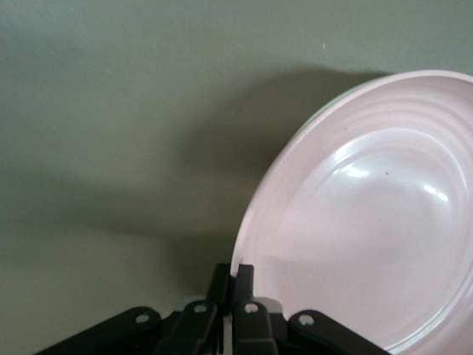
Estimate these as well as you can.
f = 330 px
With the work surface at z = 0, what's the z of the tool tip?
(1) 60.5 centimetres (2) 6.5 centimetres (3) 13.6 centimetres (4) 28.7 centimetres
(2)
